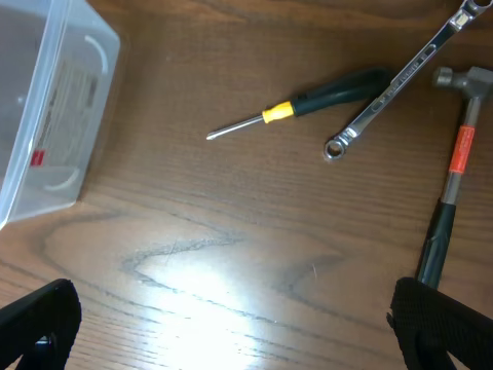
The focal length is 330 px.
If you reflected this image in a mirror held along its side edge, would the reflection show the silver wrench at (452, 25) to the left or right of the screwdriver at (361, 85)?
=> left
If the screwdriver at (361, 85) got shoved toward the silver wrench at (452, 25), would it move to the right from the camera's view?
=> yes
Would shifting the gripper to the right, as the camera sees it, shrink its sideways misalignment with the hammer at (480, 81)?
=> yes
If the items were numbered upward starting from the bottom of the picture, which of the silver wrench at (452, 25) or the hammer at (480, 81) gets the larger number?
=> the silver wrench
Were the photo printed and hung upside down on a wall, which of the hammer at (480, 81) or the silver wrench at (452, 25) would be seen nearer the ceiling?
=> the hammer
